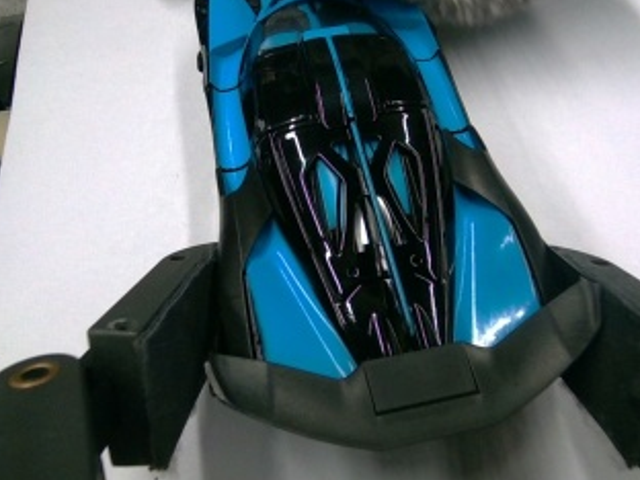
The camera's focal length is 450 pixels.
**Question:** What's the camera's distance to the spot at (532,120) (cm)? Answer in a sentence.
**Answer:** The depth of the spot at (532,120) is 13.3 cm.

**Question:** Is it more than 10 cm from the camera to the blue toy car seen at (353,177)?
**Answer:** No

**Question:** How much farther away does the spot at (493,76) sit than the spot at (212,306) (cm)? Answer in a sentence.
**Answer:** Depth-wise, the spot at (493,76) exceeds the spot at (212,306) by 6.2 cm.

